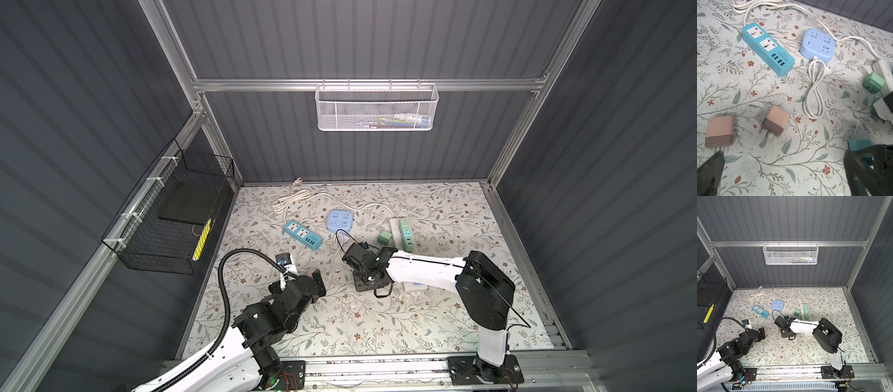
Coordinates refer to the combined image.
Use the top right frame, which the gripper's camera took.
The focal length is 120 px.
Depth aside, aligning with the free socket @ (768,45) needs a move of 3.4 cm to the left and 4.2 cm up.
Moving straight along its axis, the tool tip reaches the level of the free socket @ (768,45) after 26.0 cm.
